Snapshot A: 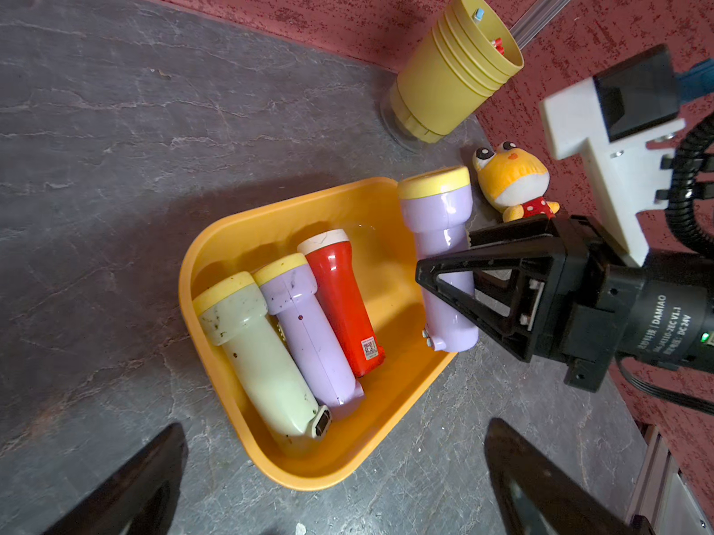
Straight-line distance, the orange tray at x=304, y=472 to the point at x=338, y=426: 5 centimeters.
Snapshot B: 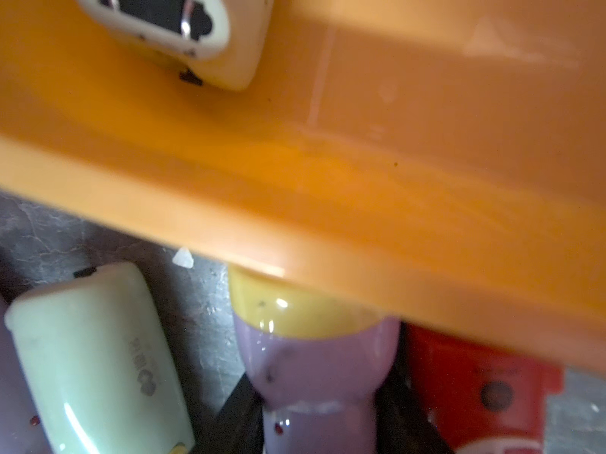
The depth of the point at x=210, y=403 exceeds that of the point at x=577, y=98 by 5 centimeters.
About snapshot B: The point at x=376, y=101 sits 8 centimeters from the camera.
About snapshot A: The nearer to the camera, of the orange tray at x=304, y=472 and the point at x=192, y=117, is the orange tray at x=304, y=472.
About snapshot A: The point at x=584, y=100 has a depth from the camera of 15 centimeters.
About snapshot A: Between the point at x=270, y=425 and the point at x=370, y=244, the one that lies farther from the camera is the point at x=370, y=244.
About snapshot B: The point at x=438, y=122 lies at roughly 7 centimeters from the camera.
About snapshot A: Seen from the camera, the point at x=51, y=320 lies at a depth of 17 centimeters.
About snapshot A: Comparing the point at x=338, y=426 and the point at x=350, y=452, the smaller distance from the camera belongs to the point at x=350, y=452.
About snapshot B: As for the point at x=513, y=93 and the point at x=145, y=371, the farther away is the point at x=145, y=371.
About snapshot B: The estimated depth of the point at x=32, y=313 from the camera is 8 centimeters.
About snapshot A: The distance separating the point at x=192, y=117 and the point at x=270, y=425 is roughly 26 centimeters.
